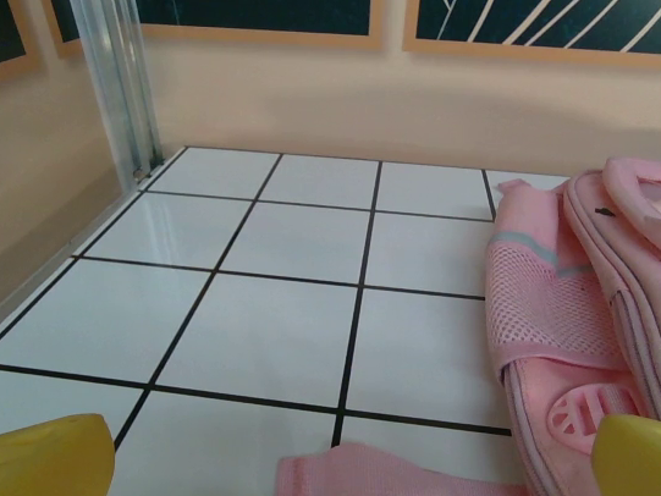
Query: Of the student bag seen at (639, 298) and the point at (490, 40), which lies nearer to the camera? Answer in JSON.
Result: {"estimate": "student bag seen at (639, 298)"}
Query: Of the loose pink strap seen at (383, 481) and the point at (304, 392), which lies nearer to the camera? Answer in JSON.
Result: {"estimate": "loose pink strap seen at (383, 481)"}
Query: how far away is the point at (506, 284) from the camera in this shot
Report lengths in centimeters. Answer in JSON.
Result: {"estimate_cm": 26}
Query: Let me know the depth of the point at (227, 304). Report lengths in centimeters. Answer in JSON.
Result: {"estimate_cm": 30}
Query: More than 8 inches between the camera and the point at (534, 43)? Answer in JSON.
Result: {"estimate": true}
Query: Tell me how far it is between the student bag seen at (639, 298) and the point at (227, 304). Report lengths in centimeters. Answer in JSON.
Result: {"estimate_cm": 22}
